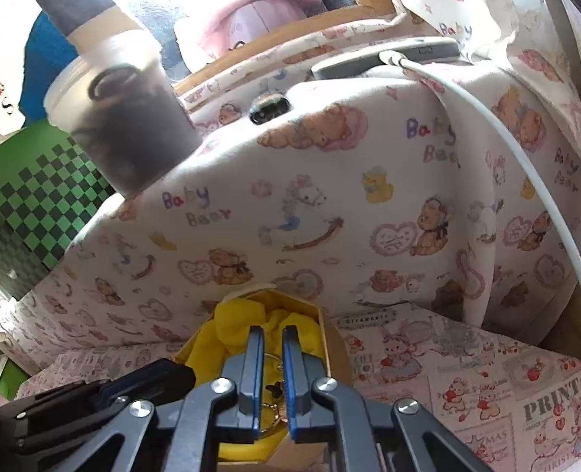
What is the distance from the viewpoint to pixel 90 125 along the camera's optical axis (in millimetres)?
125

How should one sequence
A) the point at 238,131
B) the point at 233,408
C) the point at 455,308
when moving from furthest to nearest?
the point at 455,308
the point at 238,131
the point at 233,408

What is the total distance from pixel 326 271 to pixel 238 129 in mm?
100

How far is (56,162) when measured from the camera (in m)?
0.182

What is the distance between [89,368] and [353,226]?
373 mm

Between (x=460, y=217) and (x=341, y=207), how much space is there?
70 millimetres

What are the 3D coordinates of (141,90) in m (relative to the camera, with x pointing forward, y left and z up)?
(0.129, 0.089, 0.094)

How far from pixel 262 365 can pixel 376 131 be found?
0.354 ft

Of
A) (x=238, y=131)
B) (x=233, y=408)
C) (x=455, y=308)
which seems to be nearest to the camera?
(x=233, y=408)

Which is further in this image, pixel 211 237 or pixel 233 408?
pixel 211 237

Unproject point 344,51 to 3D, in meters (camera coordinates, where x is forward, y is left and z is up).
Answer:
(0.171, -0.045, 0.147)

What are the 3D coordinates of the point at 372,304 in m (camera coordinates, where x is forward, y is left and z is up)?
(0.184, -0.061, -0.049)

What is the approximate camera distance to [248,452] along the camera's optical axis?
0.315 feet

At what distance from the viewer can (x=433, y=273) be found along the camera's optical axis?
160 mm

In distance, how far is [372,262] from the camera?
0.155m

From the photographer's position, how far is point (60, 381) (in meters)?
0.252

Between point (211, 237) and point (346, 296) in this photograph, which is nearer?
point (211, 237)

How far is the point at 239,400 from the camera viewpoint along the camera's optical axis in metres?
0.069

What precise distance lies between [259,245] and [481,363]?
0.535ft

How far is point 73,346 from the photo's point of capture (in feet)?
0.974

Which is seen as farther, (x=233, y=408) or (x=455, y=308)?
(x=455, y=308)

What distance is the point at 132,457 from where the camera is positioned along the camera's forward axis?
1.51 inches

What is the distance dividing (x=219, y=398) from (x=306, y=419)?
1.06 inches
